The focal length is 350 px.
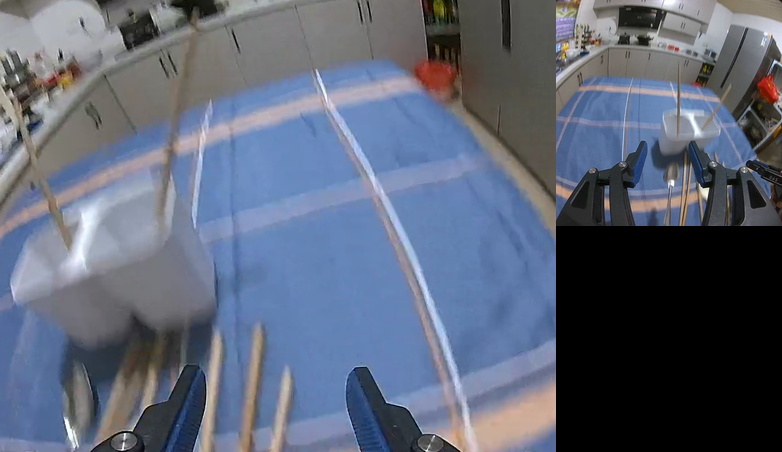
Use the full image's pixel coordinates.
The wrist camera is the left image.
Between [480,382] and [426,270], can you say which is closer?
[480,382]

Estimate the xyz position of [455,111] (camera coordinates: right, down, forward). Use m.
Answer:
(1.022, -0.705, 1.812)

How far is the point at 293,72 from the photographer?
6.678 ft

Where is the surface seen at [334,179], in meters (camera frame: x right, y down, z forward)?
(0.055, -0.047, 0.347)

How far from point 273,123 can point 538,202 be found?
52.54 inches

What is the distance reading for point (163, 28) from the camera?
6.692 ft

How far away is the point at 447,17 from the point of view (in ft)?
5.98

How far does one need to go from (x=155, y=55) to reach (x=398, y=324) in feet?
6.92

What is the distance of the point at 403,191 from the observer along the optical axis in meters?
0.31

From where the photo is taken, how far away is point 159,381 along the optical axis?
0.24 m

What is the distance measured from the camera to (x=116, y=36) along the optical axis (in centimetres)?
213.1

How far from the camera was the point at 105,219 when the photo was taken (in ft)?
0.83

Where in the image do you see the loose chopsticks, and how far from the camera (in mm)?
[247, 437], 188 mm

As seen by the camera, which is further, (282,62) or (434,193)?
(282,62)

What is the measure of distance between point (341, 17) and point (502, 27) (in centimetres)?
95.7

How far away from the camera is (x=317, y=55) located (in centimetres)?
197.1

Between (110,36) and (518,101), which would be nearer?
(518,101)

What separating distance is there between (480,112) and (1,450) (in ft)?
7.03
